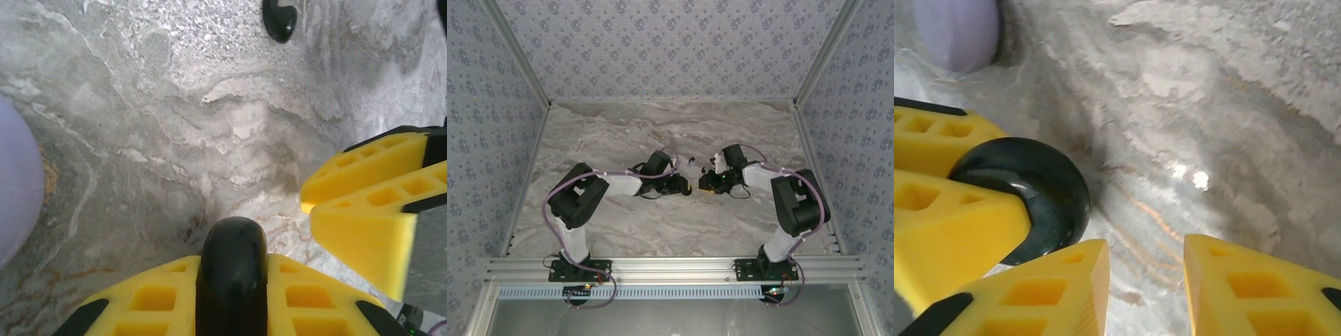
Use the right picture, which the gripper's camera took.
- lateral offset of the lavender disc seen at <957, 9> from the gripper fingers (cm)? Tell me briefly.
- Estimate: 7.1 cm left.
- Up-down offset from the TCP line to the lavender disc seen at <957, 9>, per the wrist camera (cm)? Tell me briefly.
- Shift 5.1 cm up to line up.
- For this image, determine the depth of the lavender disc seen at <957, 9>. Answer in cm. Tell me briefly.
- The camera is 13.3 cm from the lavender disc seen at <957, 9>.
